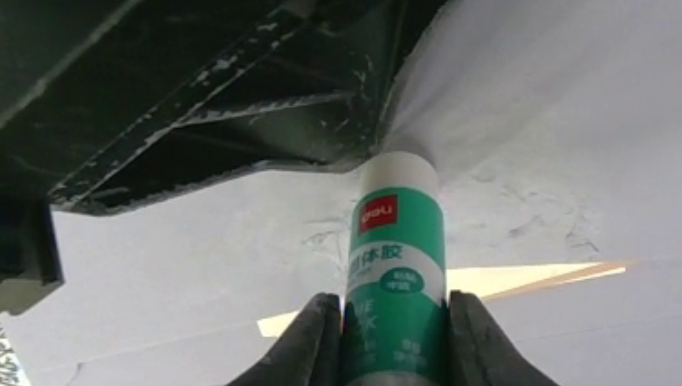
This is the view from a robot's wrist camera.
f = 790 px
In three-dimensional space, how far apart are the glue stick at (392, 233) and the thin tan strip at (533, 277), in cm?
Best guess: 6.1 cm.
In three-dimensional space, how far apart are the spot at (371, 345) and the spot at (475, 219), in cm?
Best guess: 6.6 cm.
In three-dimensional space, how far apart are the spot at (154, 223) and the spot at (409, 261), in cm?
Best guess: 7.0 cm.
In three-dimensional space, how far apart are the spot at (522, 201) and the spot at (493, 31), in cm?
Best guess: 4.3 cm.
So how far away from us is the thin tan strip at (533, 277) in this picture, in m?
0.196 m, roughly.
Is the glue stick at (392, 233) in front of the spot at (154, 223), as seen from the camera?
yes
